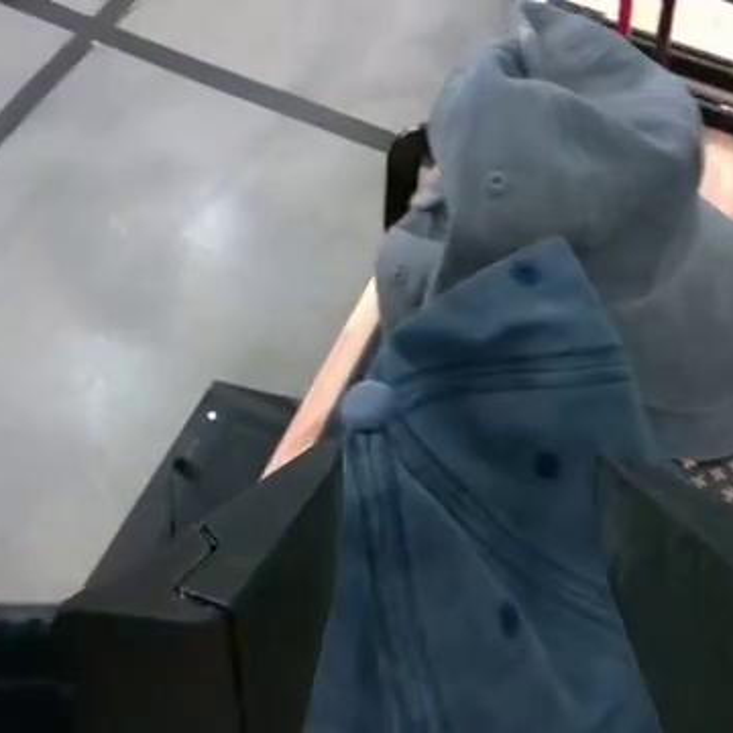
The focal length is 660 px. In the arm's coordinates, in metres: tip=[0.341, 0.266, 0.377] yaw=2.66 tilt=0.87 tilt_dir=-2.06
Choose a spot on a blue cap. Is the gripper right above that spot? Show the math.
Blue cap: at (473, 510)
Going straight down, the gripper lands at: (453, 584)
Offset right in the image ≈ 0.007 m
Offset up in the image ≈ 0.023 m
Image right, in the arm's axes = (cos(yaw), sin(yaw)) = (cos(2.66), sin(2.66)) = (-0.886, 0.463)
Image up, in the arm's axes = (-sin(yaw), cos(yaw)) = (-0.463, -0.886)
Move = offset right × image right + offset up × image up = 0.007 × (-0.886, 0.463) + 0.023 × (-0.463, -0.886) = (-0.017, -0.017) m
Goal = tip + move = (0.341, 0.266) + (-0.017, -0.017) = (0.324, 0.249) m
Distance to move = √((-0.017)² + (-0.017)²) = 0.024 m
Lined up (within 0.02 m)? 0.024 ≥ 0.02, so no
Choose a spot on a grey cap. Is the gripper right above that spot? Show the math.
Grey cap: at (595, 224)
Going straight down, the gripper lands at: (453, 584)
Offset right in the image ≈ 0.056 m
Offset up in the image ≈ 0.128 m
Image right, in the arm's axes = (cos(yaw), sin(yaw)) = (cos(2.66), sin(2.66)) = (-0.886, 0.463)
Image up, in the arm's axes = (-sin(yaw), cos(yaw)) = (-0.463, -0.886)
Move = offset right × image right + offset up × image up = 0.056 × (-0.886, 0.463) + 0.128 × (-0.463, -0.886) = (-0.109, -0.087) m
Goal = tip + move = (0.341, 0.266) + (-0.109, -0.087) = (0.232, 0.179) m
Distance to move = √((-0.109)² + (-0.087)²) = 0.139 m
Lined up (within 0.02 m)? 0.139 ≥ 0.02, so no
